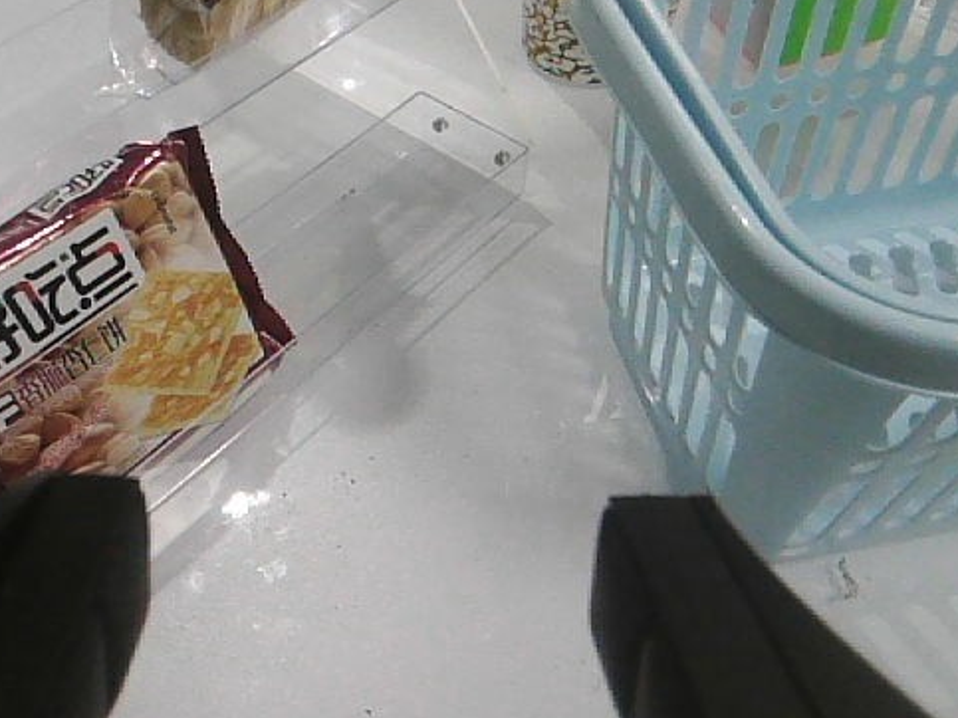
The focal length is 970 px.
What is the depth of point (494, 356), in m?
0.469
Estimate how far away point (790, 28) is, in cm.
41.3
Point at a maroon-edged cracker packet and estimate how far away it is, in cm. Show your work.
Location: (98, 330)
Opposite edges: (12, 217), (157, 449)
Size in pixels = √((157 - 12)² + (449 - 217)²) = 274 px
Physical size ≈ 11.4 cm
Distance from the camera = focal length × physical size / size in pixels = 970 × 11.4 / 274 = 40.4 cm
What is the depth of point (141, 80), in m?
0.438
